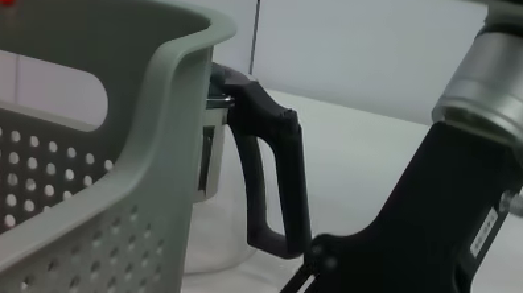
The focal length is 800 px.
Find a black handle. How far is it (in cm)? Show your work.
Location: (256, 118)
Edges: (253, 79), (289, 257)
Span in pixels = sqrt((289 - 253)**2 + (257 - 79)**2) = 182 px
Physical span ~ 11.1 cm
Depth = focal length * physical span / span in pixels = 800 * 11.1 / 182 = 48.8 cm
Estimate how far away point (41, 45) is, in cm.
35.2
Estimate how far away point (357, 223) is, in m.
0.611
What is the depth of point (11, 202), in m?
0.367
